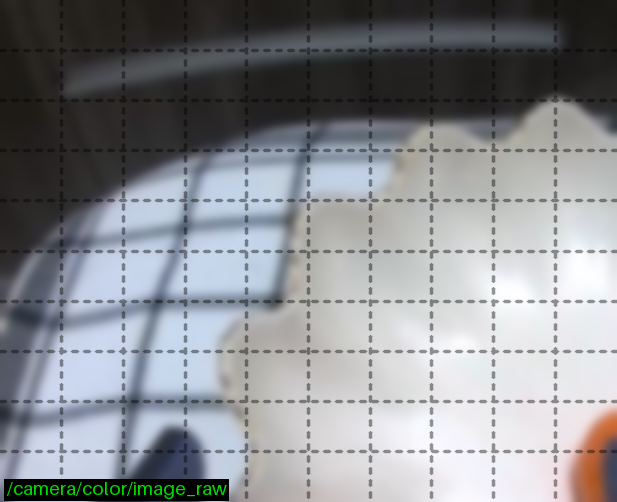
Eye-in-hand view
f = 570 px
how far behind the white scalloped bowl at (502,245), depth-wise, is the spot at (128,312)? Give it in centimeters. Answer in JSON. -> {"answer_cm": 3.6}
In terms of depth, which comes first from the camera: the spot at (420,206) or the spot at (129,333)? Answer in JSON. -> {"answer": "spot at (420,206)"}
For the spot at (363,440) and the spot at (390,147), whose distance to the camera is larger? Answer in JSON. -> {"answer": "spot at (390,147)"}
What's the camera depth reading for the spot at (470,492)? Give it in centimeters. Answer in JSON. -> {"answer_cm": 19.0}
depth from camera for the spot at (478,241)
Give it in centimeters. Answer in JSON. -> {"answer_cm": 23.9}
